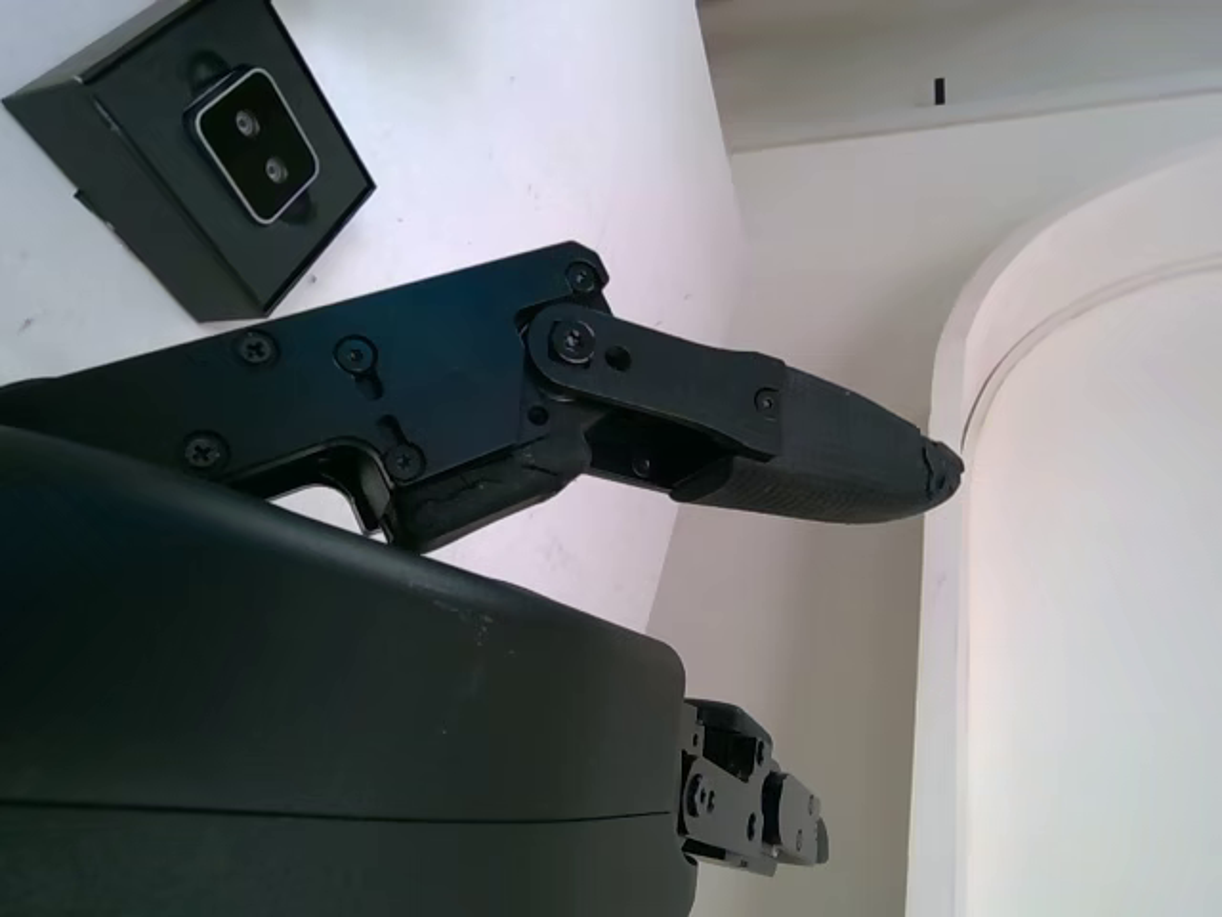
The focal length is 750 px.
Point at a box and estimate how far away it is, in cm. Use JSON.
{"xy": [142, 115], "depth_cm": 23.1}
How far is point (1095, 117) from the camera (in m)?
1.09
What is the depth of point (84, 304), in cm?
25.5
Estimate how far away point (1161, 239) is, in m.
0.85
